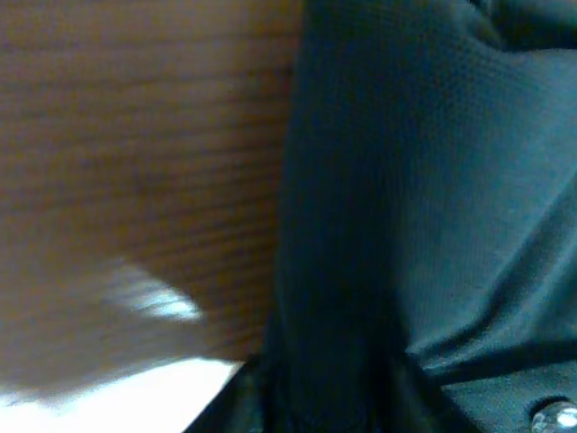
Q1. For the small button at x=560, y=412 to come early in a sideways sweep across the picture, which side should the sweep start on, left or right?
A1. right

Q2. Should the camera swing right or left to bring the dark cloth at x=511, y=200 toward the centre of the view?
A2. right

